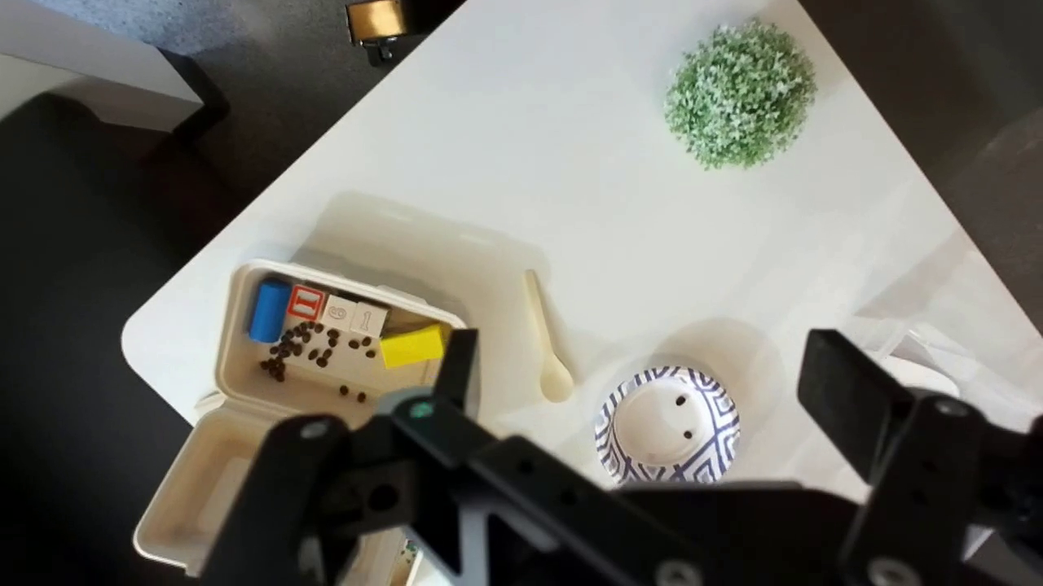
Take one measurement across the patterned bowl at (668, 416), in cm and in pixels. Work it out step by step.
True span ≈ 15.1 cm
Edges: (595, 423), (739, 425)
Span in the image = sqrt((739 - 595)^2 + (425 - 423)^2) = 144 px
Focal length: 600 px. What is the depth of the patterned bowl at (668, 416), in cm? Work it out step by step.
Distance from the camera = focal length * true span / span in the image = 600 * 15.1 / 144 = 62.9 cm
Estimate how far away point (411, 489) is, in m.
0.116
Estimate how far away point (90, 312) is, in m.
0.847
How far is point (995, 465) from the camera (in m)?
0.110
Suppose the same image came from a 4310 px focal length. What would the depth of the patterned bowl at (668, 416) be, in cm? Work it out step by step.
Distance from the camera = focal length * true span / span in the image = 4310 * 15.1 / 144 = 452.0 cm
